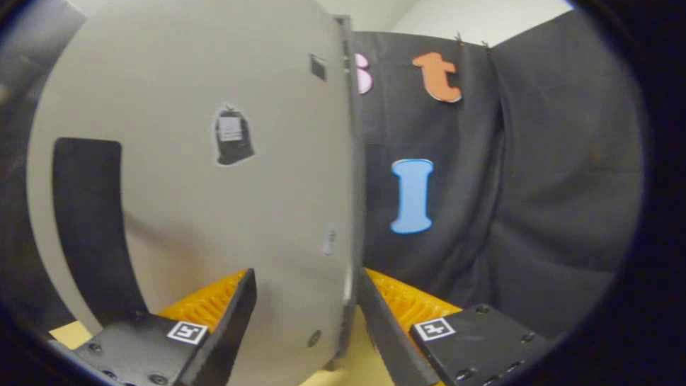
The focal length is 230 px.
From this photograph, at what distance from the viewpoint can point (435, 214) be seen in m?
0.882

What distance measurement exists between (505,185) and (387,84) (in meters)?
0.697

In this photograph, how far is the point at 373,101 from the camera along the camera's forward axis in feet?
2.766

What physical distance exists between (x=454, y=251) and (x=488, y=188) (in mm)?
338

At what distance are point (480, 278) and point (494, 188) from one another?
488mm

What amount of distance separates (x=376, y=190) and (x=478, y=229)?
1.692ft

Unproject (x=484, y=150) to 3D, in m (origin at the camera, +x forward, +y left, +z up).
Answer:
(0.824, -0.597, 0.188)

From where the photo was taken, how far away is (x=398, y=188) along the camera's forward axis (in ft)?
2.866

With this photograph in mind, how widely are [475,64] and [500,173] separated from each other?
0.583 metres

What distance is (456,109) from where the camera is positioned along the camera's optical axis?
0.829 meters

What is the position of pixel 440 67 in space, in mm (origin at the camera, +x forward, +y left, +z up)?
(817, -455, 615)

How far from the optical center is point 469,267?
3.037 feet

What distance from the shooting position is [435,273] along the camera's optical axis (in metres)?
0.920

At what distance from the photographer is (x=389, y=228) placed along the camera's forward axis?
0.893m

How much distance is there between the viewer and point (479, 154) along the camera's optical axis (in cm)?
83.1

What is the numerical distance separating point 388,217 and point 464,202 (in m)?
0.329

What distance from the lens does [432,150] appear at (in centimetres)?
85.4

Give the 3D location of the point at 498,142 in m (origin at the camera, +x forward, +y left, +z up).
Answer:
(0.828, -0.693, 0.237)
